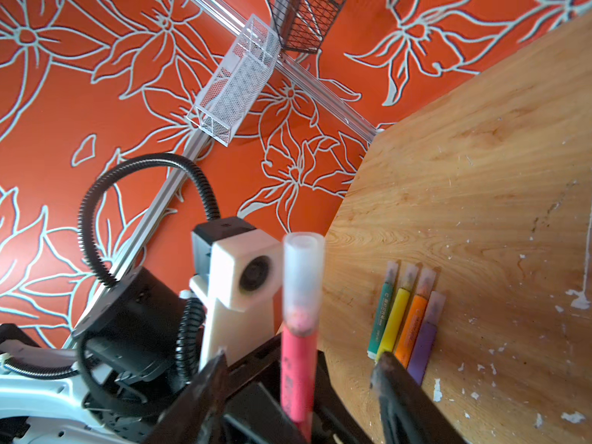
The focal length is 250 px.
As a diptych made by cutting this image in two, which panel omits the orange pen at pixel (422, 295), right or left?
1) right
2) left
2
With focus locked on the orange pen at pixel (422, 295), does the pink pen at pixel (304, 245) sit behind the focus or in front of the focus?
1) in front of the focus
2) behind the focus
1
Moving the orange pen at pixel (422, 295) away from the photo's centre by pushing: which side is the pusher on, left or right?
1) right
2) left
2
If the photo were cut vertically halfway between the pink pen at pixel (304, 245) and the purple pen at pixel (428, 332), would the pink pen at pixel (304, 245) be on the right or left piece?
1) right
2) left
2
If the pink pen at pixel (304, 245) were moved halfway toward the purple pen at pixel (428, 332), would it then be left of the purple pen at pixel (428, 332) in the camera's view?
1) no
2) yes
2
Sorting by position in the frame with the highest in the image listed first, which of the purple pen at pixel (428, 332) or the pink pen at pixel (304, 245) comes first?
1) the pink pen
2) the purple pen
1
